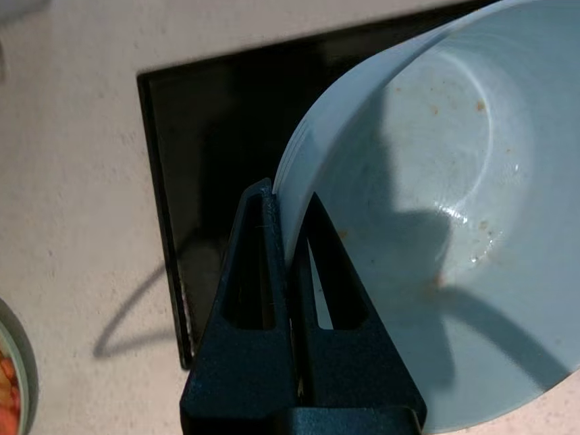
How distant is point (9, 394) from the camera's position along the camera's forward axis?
1.162ft

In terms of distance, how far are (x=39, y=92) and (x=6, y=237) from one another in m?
0.133

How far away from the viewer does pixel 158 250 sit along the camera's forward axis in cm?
36.1

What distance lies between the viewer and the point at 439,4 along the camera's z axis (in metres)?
0.336

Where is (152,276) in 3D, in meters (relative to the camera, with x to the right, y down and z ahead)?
(-0.117, 0.050, 0.362)

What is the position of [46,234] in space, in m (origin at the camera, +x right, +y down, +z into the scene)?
(-0.216, 0.015, 0.367)

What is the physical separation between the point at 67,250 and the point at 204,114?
0.170 m

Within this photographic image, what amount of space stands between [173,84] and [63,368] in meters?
0.267

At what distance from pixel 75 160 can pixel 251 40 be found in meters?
0.181

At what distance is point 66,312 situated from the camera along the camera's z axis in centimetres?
36.9

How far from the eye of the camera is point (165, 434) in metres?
0.367

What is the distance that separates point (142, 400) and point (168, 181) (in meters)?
0.192

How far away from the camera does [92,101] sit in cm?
36.0

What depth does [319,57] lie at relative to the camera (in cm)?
34.0

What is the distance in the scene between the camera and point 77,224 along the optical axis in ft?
1.197

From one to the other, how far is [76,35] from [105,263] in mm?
198

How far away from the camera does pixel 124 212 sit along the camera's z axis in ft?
1.187

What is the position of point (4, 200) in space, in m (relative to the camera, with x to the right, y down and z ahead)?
(-0.258, -0.016, 0.368)
